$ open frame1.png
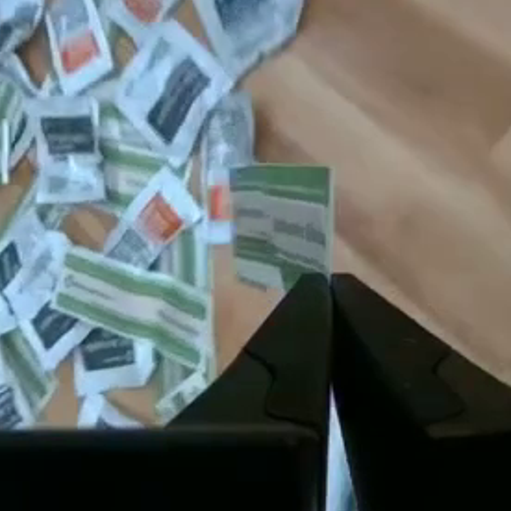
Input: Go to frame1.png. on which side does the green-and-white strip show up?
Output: left
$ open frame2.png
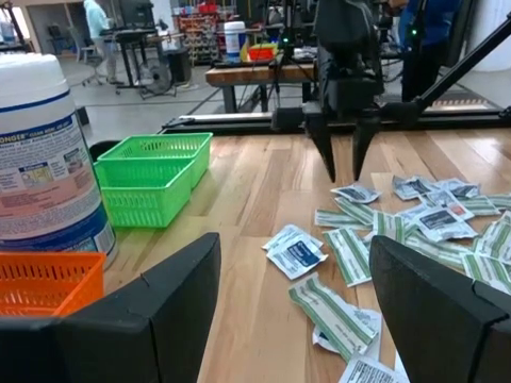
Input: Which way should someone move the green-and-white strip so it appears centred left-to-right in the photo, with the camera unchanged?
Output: left
